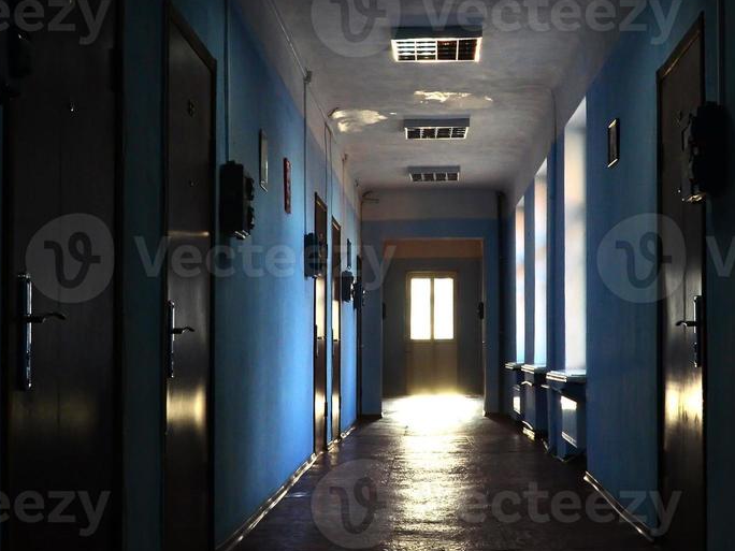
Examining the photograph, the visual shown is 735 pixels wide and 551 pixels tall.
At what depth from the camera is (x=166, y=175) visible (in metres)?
4.04

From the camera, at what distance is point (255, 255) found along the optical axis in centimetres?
597

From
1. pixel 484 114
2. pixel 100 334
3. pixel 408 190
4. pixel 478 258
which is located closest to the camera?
pixel 100 334

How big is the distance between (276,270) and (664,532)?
2984 millimetres

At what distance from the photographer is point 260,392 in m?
6.08

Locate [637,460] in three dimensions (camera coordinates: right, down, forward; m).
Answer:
(1.45, 1.00, 5.56)

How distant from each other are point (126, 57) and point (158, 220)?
0.69 m

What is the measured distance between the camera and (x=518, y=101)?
914 cm

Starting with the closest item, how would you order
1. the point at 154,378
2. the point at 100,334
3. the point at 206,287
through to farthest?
the point at 100,334
the point at 154,378
the point at 206,287

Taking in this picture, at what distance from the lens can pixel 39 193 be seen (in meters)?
2.73

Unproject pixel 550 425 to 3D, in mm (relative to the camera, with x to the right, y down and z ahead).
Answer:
(1622, 1332, 9191)

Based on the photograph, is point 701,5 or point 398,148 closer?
point 701,5

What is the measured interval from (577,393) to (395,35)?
2.88 meters

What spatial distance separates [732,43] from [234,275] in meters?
2.68

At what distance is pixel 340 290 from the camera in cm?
1075

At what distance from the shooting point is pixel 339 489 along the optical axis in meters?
7.01

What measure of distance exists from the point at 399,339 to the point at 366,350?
4.77 m

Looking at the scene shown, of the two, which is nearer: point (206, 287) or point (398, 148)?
point (206, 287)

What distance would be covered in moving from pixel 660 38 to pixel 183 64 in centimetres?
225

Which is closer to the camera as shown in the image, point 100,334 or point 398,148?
point 100,334

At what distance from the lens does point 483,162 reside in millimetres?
11993

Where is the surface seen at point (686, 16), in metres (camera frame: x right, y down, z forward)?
(1.37, -1.11, 4.45)

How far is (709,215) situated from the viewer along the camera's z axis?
4.02 m
